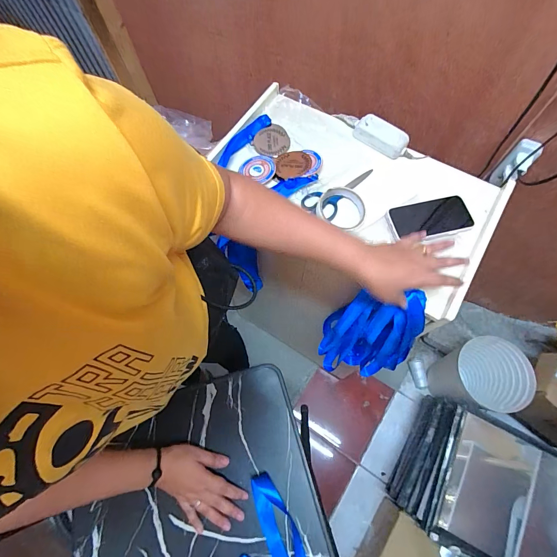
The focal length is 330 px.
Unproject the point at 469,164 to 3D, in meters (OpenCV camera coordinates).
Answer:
(0.479, -0.288, 0.824)

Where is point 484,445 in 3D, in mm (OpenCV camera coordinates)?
(802, 648, 1296)

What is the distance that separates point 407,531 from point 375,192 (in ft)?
3.27

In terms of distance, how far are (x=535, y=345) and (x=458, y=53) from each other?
100.6cm

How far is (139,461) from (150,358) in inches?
13.14

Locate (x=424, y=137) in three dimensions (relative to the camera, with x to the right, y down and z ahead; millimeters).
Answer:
(370, -359, 827)

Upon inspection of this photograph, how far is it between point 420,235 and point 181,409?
51.2 centimetres

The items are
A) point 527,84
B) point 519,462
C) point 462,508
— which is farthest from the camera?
point 462,508

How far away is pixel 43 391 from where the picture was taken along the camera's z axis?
0.23 m

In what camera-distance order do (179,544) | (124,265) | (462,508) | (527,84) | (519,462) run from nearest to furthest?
(124,265)
(179,544)
(527,84)
(519,462)
(462,508)

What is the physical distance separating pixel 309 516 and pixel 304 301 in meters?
0.50

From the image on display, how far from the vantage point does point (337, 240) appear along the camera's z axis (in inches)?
16.25

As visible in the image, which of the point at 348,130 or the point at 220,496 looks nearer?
the point at 220,496

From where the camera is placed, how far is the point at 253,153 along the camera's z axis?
66.1 cm

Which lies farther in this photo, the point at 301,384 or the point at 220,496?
the point at 301,384

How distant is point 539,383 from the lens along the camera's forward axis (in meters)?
0.95

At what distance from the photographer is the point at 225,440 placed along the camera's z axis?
1.905 ft

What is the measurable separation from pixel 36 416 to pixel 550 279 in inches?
45.02

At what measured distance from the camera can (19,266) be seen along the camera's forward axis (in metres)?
0.15

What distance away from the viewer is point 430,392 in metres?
1.23

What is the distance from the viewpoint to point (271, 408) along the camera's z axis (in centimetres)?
58.1

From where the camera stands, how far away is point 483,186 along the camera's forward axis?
62.7cm

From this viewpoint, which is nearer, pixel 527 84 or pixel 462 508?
pixel 527 84
